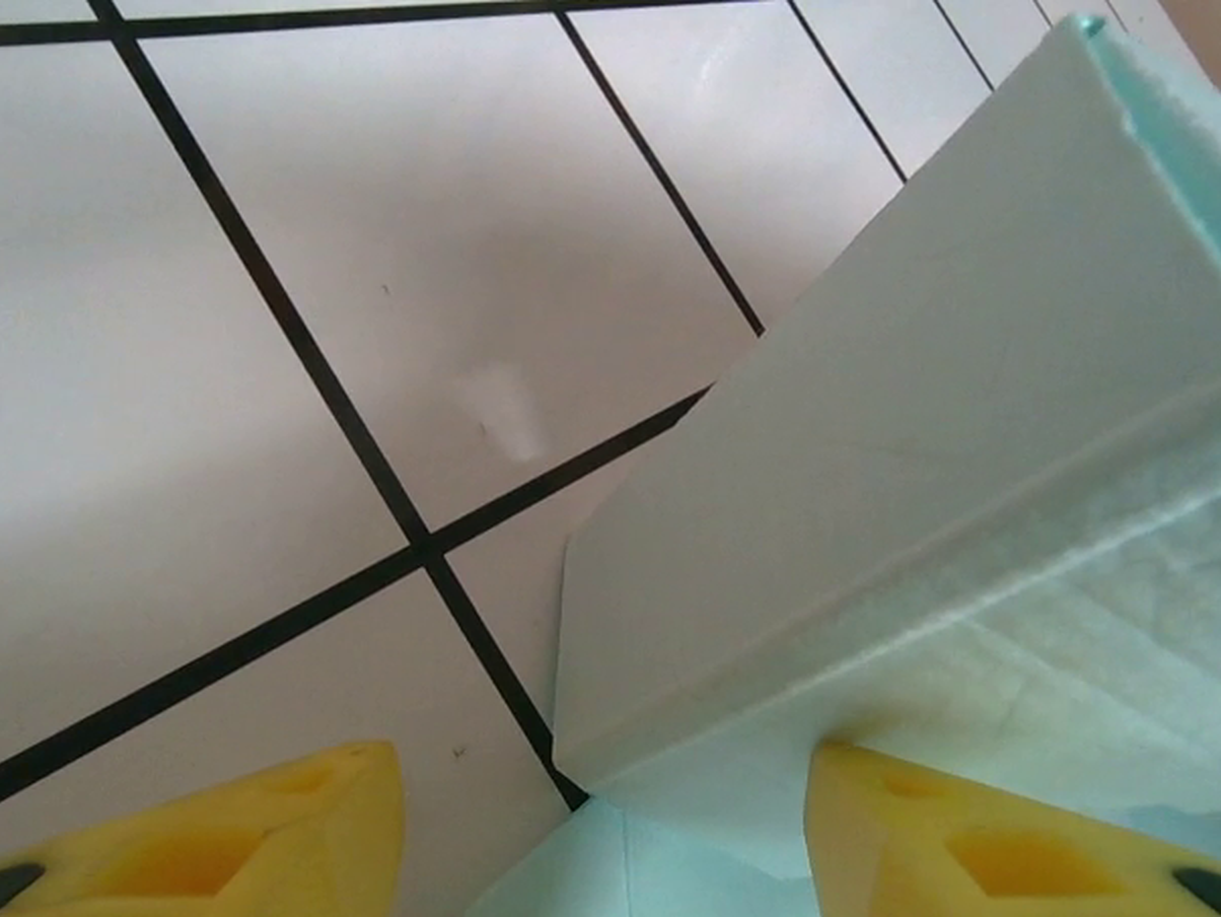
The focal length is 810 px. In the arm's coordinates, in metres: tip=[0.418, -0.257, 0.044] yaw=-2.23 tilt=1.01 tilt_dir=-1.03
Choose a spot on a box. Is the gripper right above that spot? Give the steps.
Box: pixel (921, 408)
Spot straight below the gripper: (491, 802)
Error right in the image ~ 0.005 m
Error up in the image ~ 0.028 m
Image right, in the arm's axes = (cos(yaw), sin(yaw)) = (cos(-2.23), sin(-2.23)) = (-0.612, -0.790)
Image up, in the arm's axes = (-sin(yaw), cos(yaw)) = (0.790, -0.612)
Move = error right * image right + error up * image up = 0.005 * (-0.612, -0.790) + 0.028 * (0.790, -0.612) = (0.019, -0.021) m
Goal = tip + move = (0.418, -0.257) + (0.019, -0.021) = (0.437, -0.278) m
Length of the move = sqrt(0.019**2 + (-0.021)**2) = 0.028 m
Lined up (within 0.02 m)? 0.028 >= 0.02, so no
